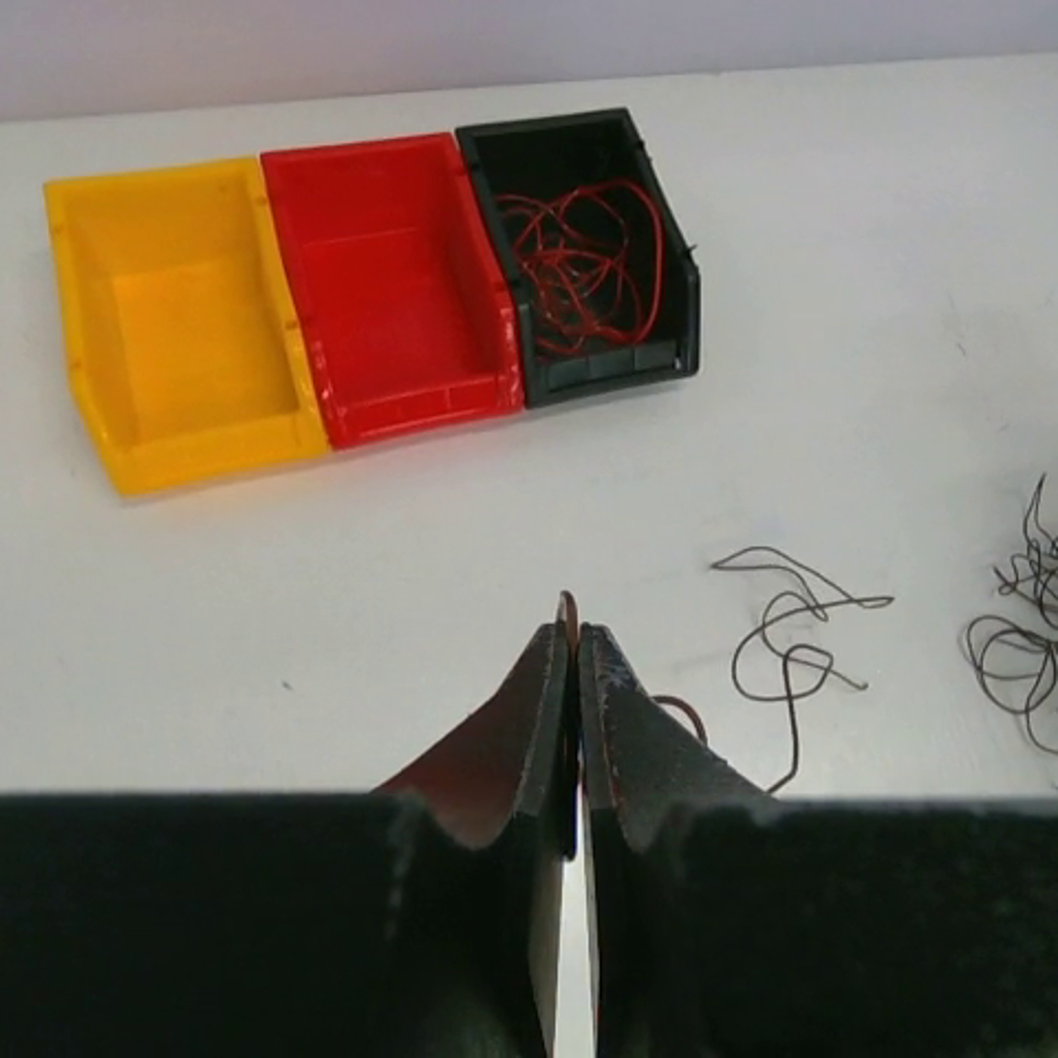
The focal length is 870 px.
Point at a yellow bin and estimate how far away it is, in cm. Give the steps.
Location: (188, 358)
Edges: (147, 173), (212, 474)
Size in pixels = √((212 − 147)² + (474 − 173)²) = 308 px
Physical size ≈ 18.3 cm
Distance from the camera = focal length × physical size / size in pixels = 870 × 18.3 / 308 = 51.7 cm
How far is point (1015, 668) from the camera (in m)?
0.56
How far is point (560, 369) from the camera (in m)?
0.53
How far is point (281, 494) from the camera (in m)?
0.52
